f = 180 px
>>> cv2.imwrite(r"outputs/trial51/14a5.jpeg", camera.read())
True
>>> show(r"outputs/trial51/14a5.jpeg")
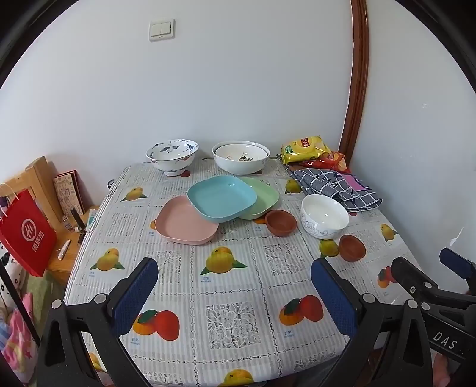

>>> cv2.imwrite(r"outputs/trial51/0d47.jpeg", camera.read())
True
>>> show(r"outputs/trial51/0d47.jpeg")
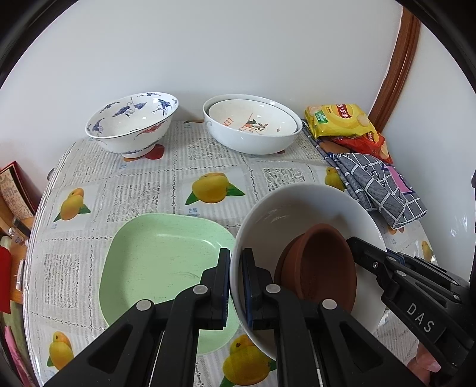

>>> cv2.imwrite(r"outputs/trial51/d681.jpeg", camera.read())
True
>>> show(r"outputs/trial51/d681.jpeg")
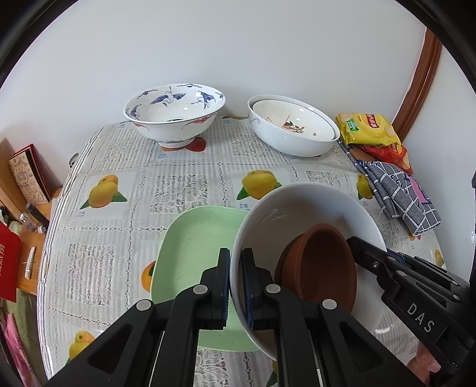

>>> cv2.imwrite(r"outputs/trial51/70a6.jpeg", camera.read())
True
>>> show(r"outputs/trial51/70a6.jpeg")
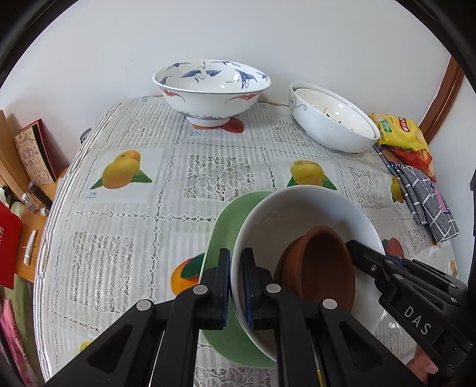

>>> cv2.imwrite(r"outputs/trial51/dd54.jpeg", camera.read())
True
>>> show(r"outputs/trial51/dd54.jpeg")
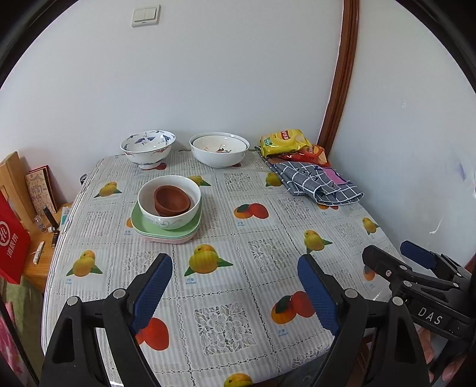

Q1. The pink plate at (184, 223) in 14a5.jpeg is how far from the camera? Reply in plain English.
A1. The camera is separated from the pink plate at (184, 223) in 14a5.jpeg by 40.5 cm.

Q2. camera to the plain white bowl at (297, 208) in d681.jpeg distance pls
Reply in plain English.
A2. The plain white bowl at (297, 208) in d681.jpeg is at a depth of 13.0 cm.

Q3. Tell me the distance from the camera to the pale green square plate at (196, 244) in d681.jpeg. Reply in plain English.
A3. The estimated depth of the pale green square plate at (196, 244) in d681.jpeg from the camera is 19.5 cm.

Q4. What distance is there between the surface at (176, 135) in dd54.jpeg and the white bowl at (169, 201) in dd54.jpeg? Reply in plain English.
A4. Measured point to point, the surface at (176, 135) in dd54.jpeg and the white bowl at (169, 201) in dd54.jpeg are 37.3 cm apart.

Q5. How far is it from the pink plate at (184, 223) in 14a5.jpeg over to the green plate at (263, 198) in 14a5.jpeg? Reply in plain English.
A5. The pink plate at (184, 223) in 14a5.jpeg and the green plate at (263, 198) in 14a5.jpeg sit about 22.0 cm from each other.

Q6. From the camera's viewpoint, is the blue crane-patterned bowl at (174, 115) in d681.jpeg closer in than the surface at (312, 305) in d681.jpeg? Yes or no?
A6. No.

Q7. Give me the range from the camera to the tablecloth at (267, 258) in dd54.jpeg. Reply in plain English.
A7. The tablecloth at (267, 258) in dd54.jpeg has a depth from the camera of 33.5 cm.

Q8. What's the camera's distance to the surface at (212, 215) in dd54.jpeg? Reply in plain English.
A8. The range from the camera to the surface at (212, 215) in dd54.jpeg is 40.4 cm.

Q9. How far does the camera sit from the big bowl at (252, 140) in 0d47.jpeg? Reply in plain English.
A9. Along the camera's viewing axis, the big bowl at (252, 140) in 0d47.jpeg is 27.3 cm out.

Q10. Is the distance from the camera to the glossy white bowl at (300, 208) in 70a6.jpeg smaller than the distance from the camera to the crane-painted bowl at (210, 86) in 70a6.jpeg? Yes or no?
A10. Yes.

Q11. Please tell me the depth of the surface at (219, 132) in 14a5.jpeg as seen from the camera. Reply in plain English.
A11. Along the camera's viewing axis, the surface at (219, 132) in 14a5.jpeg is 65.8 cm out.

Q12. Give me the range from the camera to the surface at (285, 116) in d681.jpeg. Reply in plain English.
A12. Looking through the camera, the surface at (285, 116) in d681.jpeg is about 38.4 cm away.

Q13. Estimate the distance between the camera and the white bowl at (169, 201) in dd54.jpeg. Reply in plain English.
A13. Looking through the camera, the white bowl at (169, 201) in dd54.jpeg is about 34.8 cm away.

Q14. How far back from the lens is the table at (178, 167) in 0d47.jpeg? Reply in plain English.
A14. The depth of the table at (178, 167) in 0d47.jpeg is 29.3 cm.

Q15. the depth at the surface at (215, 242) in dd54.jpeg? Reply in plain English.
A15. The surface at (215, 242) in dd54.jpeg is at a depth of 35.1 cm.

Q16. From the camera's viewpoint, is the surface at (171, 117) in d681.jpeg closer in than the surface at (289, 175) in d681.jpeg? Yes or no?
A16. No.

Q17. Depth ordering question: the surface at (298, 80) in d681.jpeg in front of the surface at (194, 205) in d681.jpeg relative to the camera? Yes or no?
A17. No.

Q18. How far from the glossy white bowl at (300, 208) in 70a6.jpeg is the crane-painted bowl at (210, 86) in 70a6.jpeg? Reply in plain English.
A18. Measured in 3D, the distance from the crane-painted bowl at (210, 86) in 70a6.jpeg to the glossy white bowl at (300, 208) in 70a6.jpeg is 29.6 cm.

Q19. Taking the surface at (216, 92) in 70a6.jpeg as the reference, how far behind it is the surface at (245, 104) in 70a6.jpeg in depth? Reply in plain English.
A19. Compared with the surface at (216, 92) in 70a6.jpeg, the surface at (245, 104) in 70a6.jpeg is farther from the lens by 4.2 cm.

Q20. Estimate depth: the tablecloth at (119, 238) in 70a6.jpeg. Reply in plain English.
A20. The picture puts the tablecloth at (119, 238) in 70a6.jpeg at a depth of 15.5 cm.

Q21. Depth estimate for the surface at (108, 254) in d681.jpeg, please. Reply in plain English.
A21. The depth of the surface at (108, 254) in d681.jpeg is 18.1 cm.

